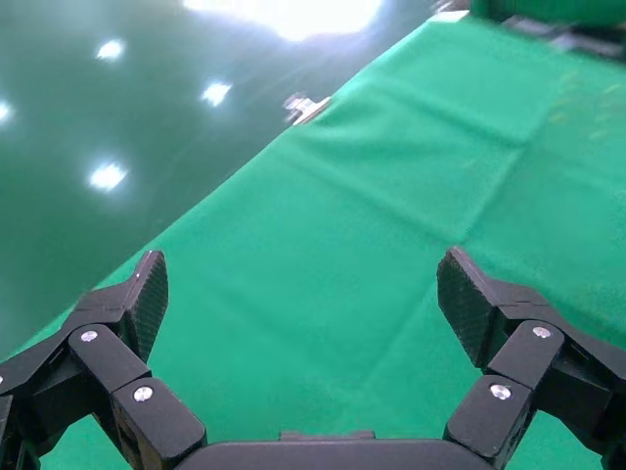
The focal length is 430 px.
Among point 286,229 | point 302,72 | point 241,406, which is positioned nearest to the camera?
point 241,406

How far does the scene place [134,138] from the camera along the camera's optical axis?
62.2cm

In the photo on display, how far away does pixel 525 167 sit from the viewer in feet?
2.248

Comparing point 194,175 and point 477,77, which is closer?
point 194,175

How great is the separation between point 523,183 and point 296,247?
36.6cm

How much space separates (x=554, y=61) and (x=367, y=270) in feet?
2.143

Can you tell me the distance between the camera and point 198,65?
0.744m

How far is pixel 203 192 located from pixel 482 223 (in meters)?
0.388

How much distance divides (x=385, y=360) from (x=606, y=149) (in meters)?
0.545

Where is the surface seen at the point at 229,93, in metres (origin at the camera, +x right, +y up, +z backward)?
(-0.143, 0.240, -0.714)

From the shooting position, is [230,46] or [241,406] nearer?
[241,406]

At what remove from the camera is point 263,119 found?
2.246ft

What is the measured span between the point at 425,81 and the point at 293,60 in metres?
0.244

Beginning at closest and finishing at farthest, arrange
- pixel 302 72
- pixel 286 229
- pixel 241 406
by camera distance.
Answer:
pixel 241 406 → pixel 286 229 → pixel 302 72

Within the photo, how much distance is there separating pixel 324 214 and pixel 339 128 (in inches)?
7.08

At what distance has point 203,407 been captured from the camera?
425mm

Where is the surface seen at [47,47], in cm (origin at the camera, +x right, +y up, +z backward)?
(-47.1, 33.3, -71.4)

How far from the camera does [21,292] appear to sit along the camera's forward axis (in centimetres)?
46.2

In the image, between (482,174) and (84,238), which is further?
(482,174)

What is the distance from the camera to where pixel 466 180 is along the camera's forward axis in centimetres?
65.7

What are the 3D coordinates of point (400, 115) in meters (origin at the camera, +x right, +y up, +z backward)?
(0.145, 0.201, -0.731)

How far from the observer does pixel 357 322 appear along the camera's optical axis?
50.1 centimetres

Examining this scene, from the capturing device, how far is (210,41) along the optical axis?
0.790m
